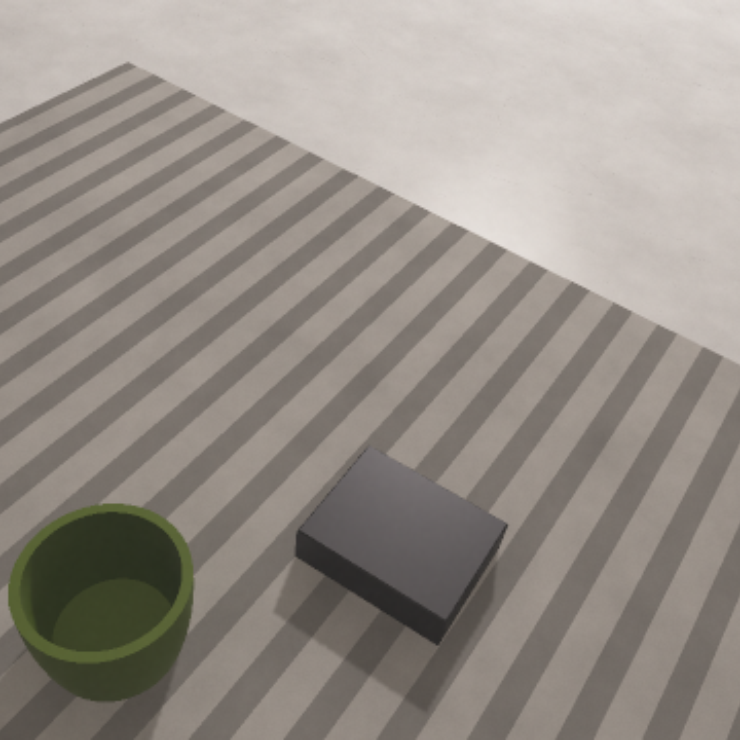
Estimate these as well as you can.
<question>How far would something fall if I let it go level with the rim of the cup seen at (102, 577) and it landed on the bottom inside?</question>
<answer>about 1.6in</answer>
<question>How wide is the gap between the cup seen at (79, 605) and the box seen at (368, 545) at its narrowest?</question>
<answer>about 1.9in</answer>
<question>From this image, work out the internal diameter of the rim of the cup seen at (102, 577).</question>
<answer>about 2.2in</answer>
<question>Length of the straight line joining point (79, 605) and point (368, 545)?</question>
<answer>about 4.6in</answer>
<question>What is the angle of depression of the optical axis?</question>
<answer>about 47 degrees</answer>
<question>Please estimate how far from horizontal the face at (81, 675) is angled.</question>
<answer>about 87 degrees</answer>
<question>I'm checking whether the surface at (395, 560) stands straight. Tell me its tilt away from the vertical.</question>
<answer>about 90 degrees</answer>
